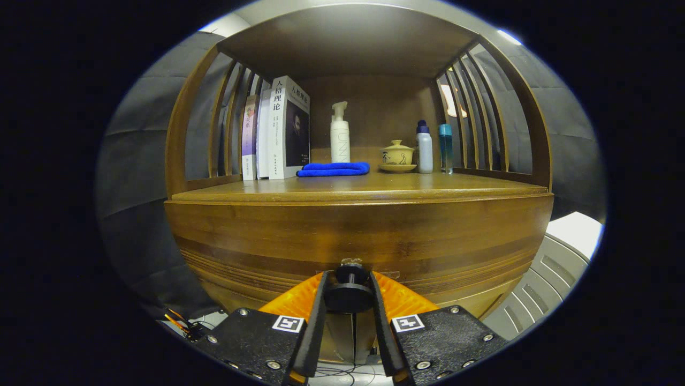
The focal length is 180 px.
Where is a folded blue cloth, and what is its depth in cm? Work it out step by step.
Pixel: (334, 169)
Edges: (298, 170), (369, 168)
Span in the image = √((369 − 298)² + (170 − 168)²) = 71 px
True span ≈ 14.6 cm
Depth = focal length × true span / span in the image = 180 × 14.6 / 71 = 37.0 cm
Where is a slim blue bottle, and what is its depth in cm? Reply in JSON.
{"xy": [445, 148], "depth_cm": 36.6}
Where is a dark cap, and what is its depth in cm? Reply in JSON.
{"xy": [423, 128], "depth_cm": 34.0}
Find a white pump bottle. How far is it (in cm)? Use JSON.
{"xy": [340, 135], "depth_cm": 37.0}
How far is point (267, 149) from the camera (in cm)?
32.3
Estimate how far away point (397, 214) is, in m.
0.145
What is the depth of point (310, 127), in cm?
46.7
